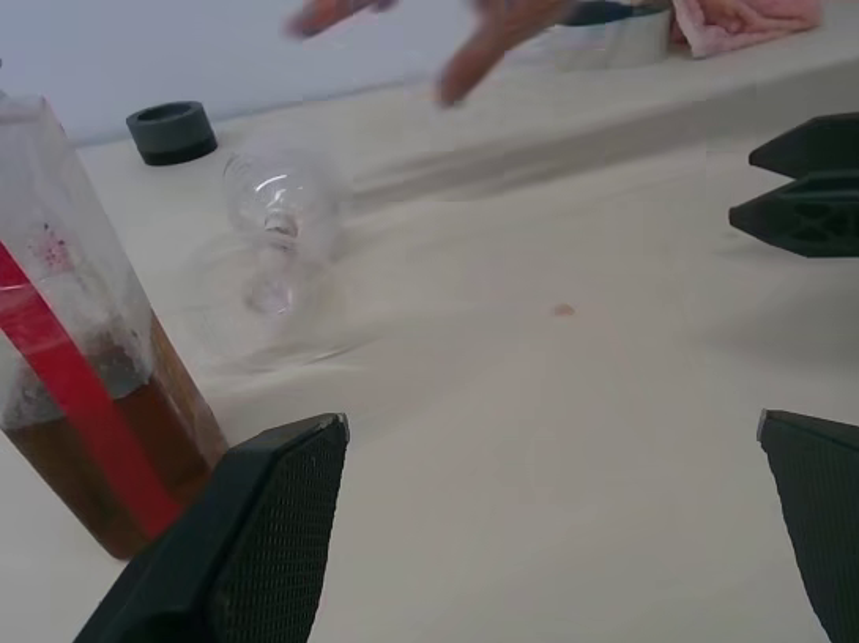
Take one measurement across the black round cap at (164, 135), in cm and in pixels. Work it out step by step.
Physical size ~ 6.3 cm
Edge pixels: (135, 145), (209, 121)
Apparent size = sqrt((209 - 135)**2 + (145 - 121)**2) = 78 px
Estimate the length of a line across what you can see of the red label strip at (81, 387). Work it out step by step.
Physical size ~ 1.3 cm
Edge pixels: (58, 404), (96, 377)
Apparent size = sqrt((96 - 58)**2 + (404 - 377)**2) = 47 px
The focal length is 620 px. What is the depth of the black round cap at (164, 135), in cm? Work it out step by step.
Depth = focal length * physical size / apparent size = 620 * 6.3 / 78 = 50.1 cm
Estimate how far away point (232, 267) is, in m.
0.359
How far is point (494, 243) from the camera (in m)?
0.357
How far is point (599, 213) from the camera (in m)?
0.371
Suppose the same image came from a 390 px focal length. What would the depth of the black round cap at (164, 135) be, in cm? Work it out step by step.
Depth = focal length * physical size / apparent size = 390 * 6.3 / 78 = 31.5 cm
